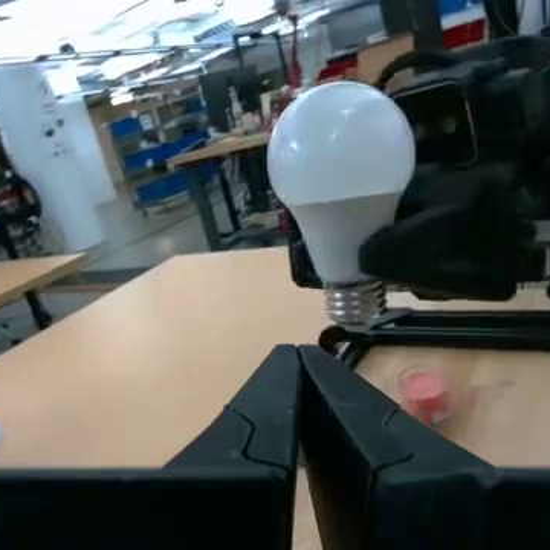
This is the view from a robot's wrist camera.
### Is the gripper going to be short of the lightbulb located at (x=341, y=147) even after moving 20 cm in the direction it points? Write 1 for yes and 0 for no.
0

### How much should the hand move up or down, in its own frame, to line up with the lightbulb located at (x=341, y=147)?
up by 4.0 cm

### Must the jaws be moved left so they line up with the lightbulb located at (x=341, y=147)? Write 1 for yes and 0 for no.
0

